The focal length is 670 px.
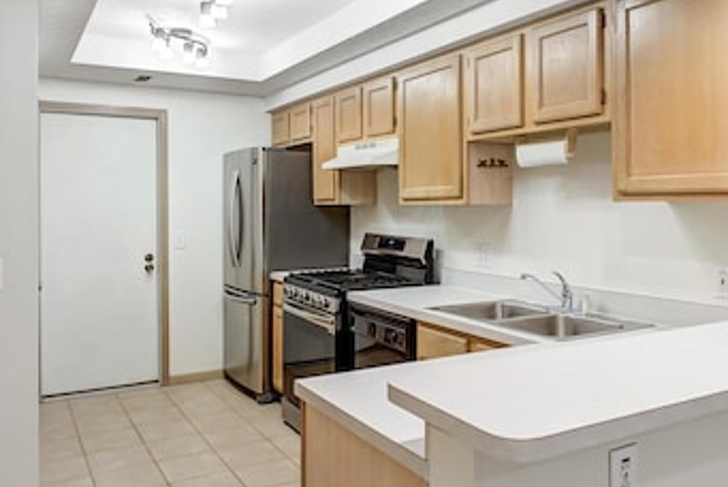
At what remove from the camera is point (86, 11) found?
3010 mm

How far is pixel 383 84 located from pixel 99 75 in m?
1.98

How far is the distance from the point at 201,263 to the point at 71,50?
1.96 metres

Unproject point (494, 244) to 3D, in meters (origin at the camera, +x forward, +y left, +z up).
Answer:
(3.52, -0.70, 0.00)

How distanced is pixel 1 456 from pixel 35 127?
1280mm

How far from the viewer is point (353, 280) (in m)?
4.11

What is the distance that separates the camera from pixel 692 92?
2.08m

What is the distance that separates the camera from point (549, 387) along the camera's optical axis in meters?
1.28

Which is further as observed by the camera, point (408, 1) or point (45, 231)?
point (45, 231)

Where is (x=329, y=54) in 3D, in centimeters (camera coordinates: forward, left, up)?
(389, 20, 113)

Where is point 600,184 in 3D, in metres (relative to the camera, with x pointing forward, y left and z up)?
(2.87, -1.04, 0.26)

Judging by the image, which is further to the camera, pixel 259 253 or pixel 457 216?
pixel 259 253

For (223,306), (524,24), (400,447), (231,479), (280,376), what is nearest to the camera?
(400,447)

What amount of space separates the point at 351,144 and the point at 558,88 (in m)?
1.73

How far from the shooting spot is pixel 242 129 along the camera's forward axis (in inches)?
207

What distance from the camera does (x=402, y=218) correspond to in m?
4.30

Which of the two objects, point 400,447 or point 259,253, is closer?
point 400,447

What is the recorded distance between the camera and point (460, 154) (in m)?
3.25

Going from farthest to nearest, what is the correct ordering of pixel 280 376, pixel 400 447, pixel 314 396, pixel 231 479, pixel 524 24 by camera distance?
pixel 280 376 → pixel 231 479 → pixel 524 24 → pixel 314 396 → pixel 400 447

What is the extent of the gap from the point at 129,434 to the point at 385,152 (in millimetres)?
2234

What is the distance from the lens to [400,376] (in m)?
1.35

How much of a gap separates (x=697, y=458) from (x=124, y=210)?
4348 millimetres

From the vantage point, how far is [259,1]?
3507 mm
